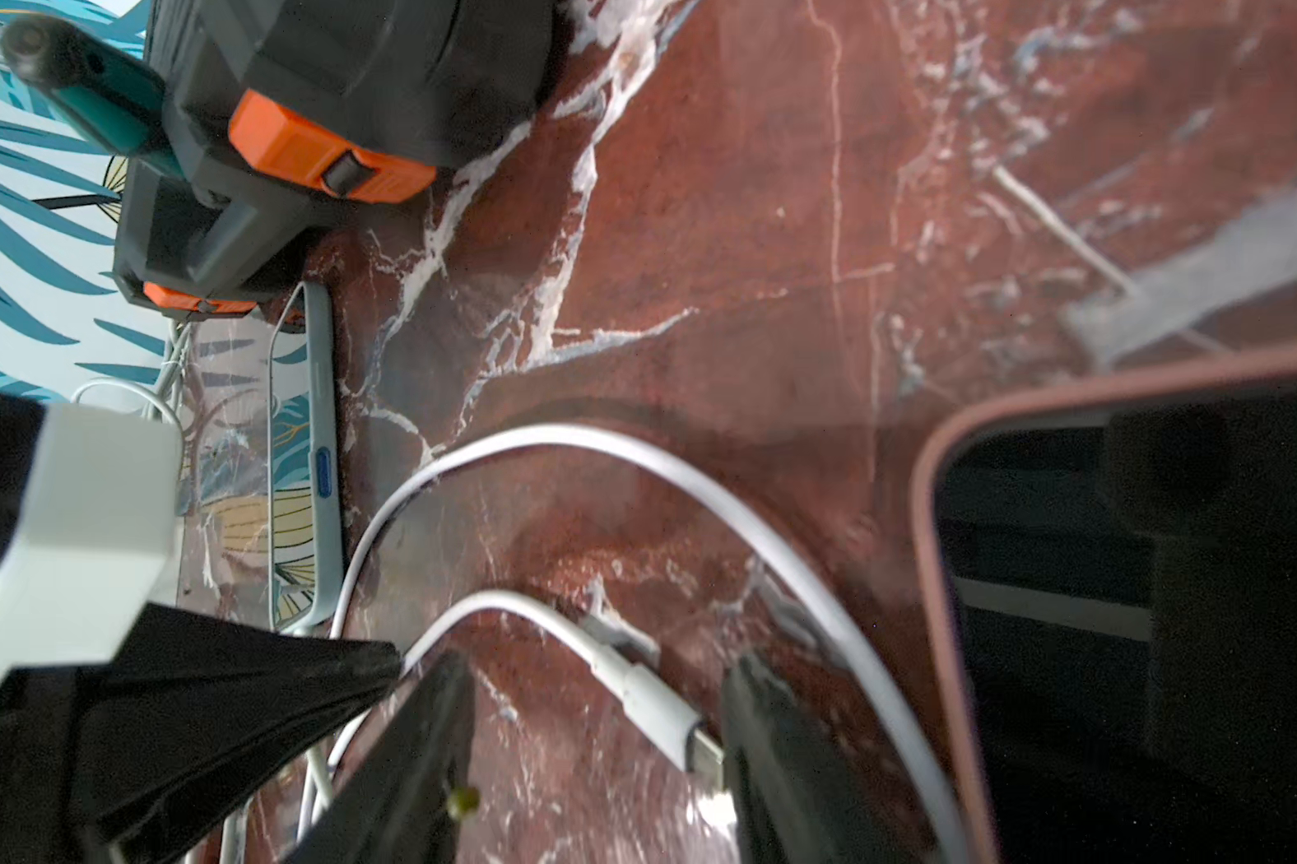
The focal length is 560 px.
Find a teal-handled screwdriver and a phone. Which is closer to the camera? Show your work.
Teal-handled screwdriver: at (101, 87), depth ~ 16.8 cm
Phone: at (315, 529), depth ~ 22.9 cm
Compare the depths: 16.8 < 22.9
Closer to the camera: teal-handled screwdriver
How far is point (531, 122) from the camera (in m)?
0.167
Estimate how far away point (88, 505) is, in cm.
8.6
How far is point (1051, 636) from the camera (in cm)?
6.4
